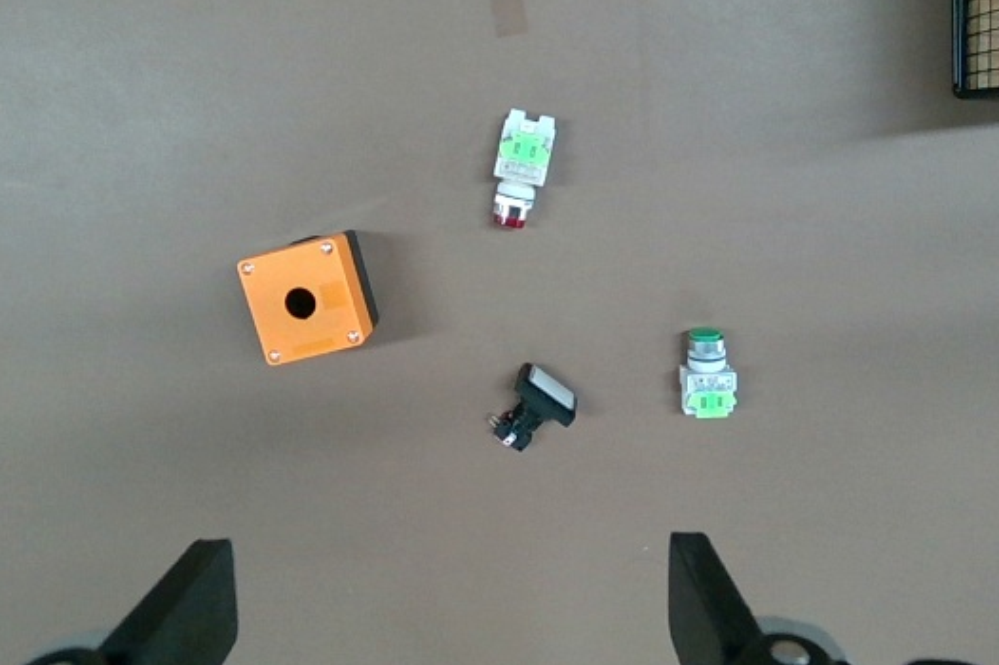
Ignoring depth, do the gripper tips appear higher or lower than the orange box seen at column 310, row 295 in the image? Lower.
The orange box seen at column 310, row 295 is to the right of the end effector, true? No.
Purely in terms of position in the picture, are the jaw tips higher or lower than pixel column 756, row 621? Higher.
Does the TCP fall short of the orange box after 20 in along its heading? No.
